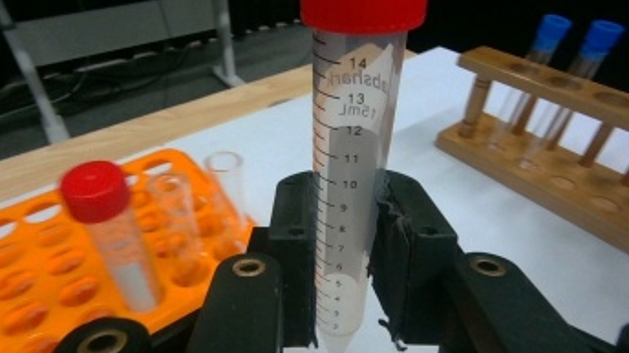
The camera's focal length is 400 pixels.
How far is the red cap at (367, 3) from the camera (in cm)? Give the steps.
Real size ≈ 1.8 cm
Edge pixels: (302, 3), (426, 3)
Size in the image = 426 - 302 = 124 px
Distance = focal length · real size / size in the image = 400 · 1.8 / 124 = 5.8 cm
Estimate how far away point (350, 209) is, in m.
0.079
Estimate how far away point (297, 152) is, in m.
0.350
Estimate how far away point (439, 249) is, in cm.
6.4
